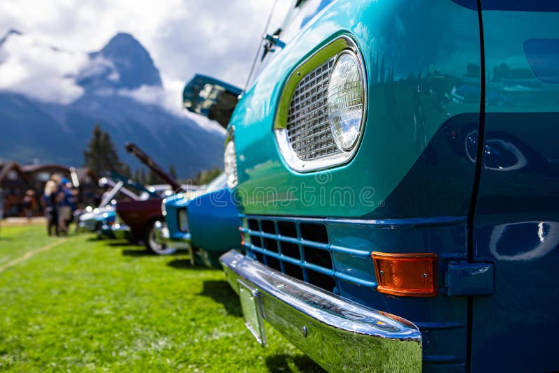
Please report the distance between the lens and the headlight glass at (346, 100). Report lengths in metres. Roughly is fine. 0.85 metres
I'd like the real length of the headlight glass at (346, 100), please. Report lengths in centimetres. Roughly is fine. 17 centimetres
